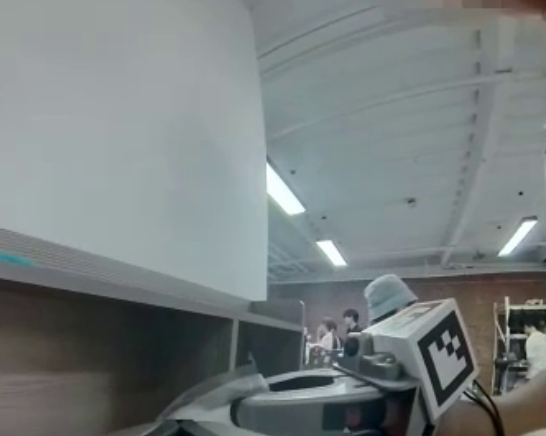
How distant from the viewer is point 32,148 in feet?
0.70

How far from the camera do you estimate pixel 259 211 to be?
70.6 cm

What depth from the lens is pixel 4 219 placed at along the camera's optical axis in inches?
6.46

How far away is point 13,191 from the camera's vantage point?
182 millimetres

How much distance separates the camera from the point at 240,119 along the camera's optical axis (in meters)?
0.74

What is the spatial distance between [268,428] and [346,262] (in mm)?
4439

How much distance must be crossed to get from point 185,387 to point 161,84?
545 millimetres

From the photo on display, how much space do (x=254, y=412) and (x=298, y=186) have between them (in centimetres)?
296.7

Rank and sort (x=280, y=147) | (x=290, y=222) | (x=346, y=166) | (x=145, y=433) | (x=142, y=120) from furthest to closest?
(x=290, y=222) > (x=346, y=166) > (x=280, y=147) > (x=142, y=120) > (x=145, y=433)

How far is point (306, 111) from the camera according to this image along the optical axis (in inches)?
81.43

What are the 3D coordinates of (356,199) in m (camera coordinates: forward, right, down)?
(3.287, 1.009, -0.237)

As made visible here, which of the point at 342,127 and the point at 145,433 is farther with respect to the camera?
the point at 342,127

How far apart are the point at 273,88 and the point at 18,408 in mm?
2092

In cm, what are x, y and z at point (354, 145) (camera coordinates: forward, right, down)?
(242.8, 73.8, -65.3)

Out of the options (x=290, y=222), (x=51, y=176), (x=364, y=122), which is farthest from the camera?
(x=290, y=222)

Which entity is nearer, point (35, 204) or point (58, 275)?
point (58, 275)

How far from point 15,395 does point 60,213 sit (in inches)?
8.74

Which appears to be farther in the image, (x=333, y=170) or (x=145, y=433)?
(x=333, y=170)

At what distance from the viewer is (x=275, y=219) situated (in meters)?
3.75

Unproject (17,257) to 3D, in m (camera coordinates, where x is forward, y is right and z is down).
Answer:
(0.156, -0.241, 0.021)

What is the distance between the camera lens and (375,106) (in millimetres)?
2008

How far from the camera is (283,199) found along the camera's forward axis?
2409mm

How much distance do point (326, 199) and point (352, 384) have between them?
320.7 cm
